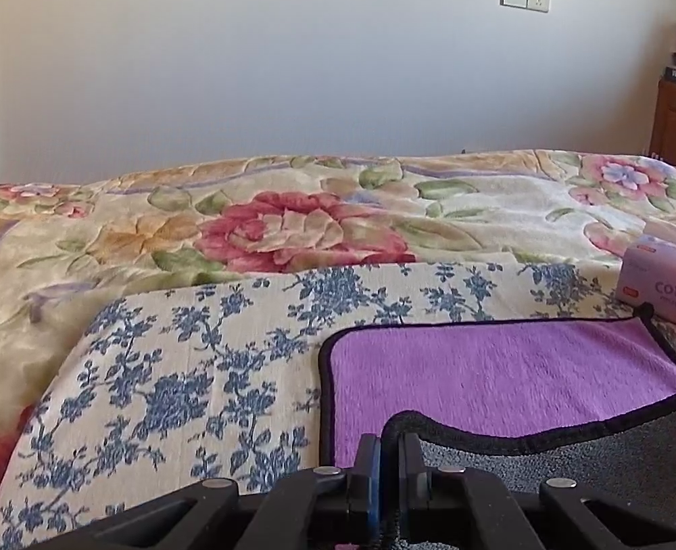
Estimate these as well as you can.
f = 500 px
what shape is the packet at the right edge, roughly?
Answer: boxy, like a rectangular block
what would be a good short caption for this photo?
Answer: gripper holding a cloth over a bed
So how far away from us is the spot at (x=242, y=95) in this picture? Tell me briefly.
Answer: Approximately 1.50m.
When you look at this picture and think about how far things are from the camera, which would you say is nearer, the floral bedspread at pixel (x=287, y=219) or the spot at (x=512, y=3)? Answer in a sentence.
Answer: The floral bedspread at pixel (x=287, y=219) is in front.
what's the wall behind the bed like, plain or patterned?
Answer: plain
